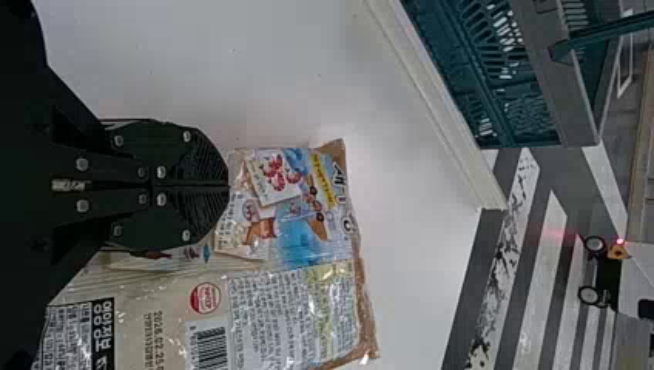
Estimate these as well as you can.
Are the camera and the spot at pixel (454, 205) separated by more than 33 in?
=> Nope.
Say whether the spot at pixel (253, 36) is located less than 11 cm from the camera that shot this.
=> Nope.
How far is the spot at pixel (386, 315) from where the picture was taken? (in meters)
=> 0.363
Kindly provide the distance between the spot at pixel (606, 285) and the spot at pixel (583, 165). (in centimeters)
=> 126.1
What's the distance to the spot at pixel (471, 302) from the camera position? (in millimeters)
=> 2021
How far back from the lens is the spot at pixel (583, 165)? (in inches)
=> 139.9
